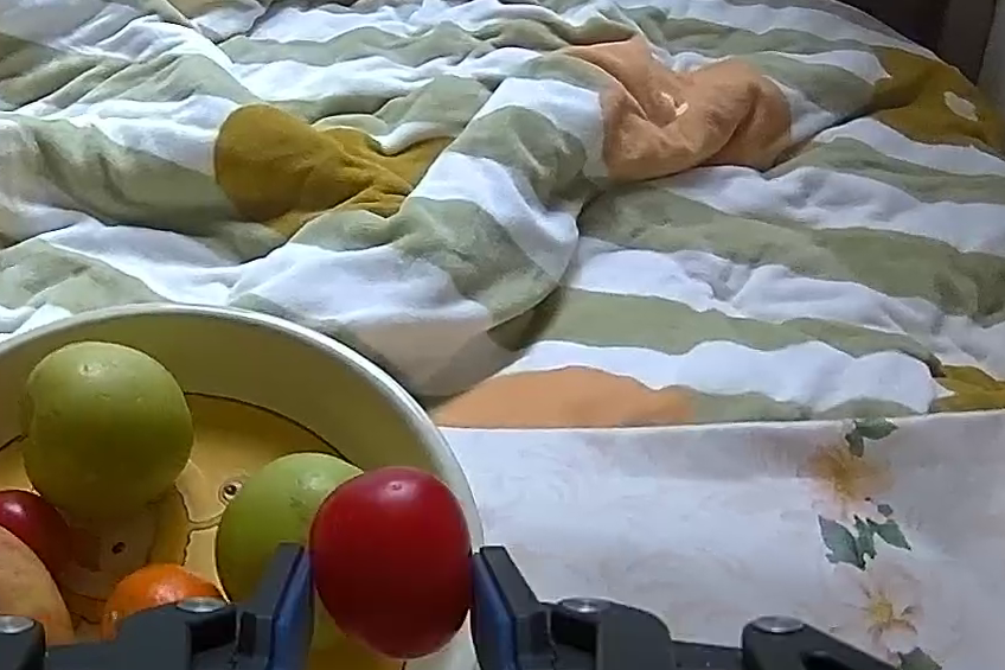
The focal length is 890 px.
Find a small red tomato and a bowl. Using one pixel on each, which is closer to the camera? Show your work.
Small red tomato: at (389, 540), depth ≈ 13.2 cm
Bowl: at (264, 384), depth ≈ 29.4 cm
Comparison: 13.2 < 29.4
Closer: small red tomato
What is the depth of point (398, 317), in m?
0.512
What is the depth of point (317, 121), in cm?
77.3
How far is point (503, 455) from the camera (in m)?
0.313
